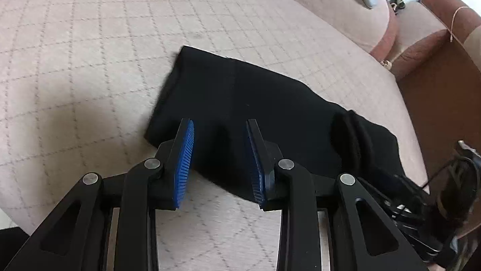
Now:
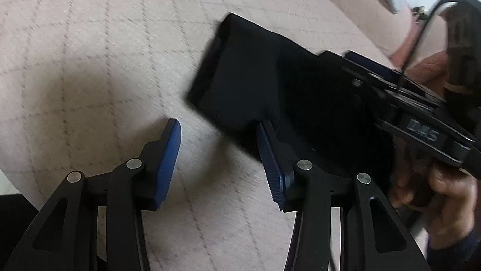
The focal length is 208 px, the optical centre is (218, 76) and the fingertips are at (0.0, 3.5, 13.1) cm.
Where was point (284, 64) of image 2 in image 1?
[242, 86]
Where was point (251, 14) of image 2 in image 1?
[211, 38]
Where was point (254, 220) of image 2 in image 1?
[221, 241]
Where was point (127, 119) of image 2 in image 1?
[94, 159]
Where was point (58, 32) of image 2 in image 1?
[30, 84]
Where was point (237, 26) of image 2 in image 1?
[190, 59]
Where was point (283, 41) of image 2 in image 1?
[238, 65]
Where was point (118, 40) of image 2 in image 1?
[81, 87]
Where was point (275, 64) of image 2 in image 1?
[233, 88]
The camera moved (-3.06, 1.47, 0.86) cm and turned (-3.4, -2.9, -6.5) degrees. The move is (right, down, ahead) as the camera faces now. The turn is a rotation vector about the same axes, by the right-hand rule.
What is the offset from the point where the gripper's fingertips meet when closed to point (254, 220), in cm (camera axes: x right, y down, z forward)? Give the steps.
In image 1: (221, 241)
Lens distortion: too large to triangulate
Estimated depth ≈ 11.6 cm
Right of the camera ≈ 2.5 cm
Down from the camera ≈ 9.9 cm
From the fingertips = (right, down, depth) - fingertips = (2.5, 9.9, 11.6) - (0.0, 3.5, 13.1) = (2.5, 6.4, -1.5) cm
Would the fingertips close on that exact spot? no
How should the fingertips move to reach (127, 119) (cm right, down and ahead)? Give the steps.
In image 1: (94, 159)
Lens distortion: too large to triangulate
Estimated depth ≈ 11.6 cm
Right of the camera ≈ -5.6 cm
Down from the camera ≈ 2.6 cm
From the fingertips = (right, down, depth) - fingertips = (-5.6, 2.6, 11.6) - (0.0, 3.5, 13.1) = (-5.6, -0.9, -1.5) cm
Would the fingertips close on that exact spot? no
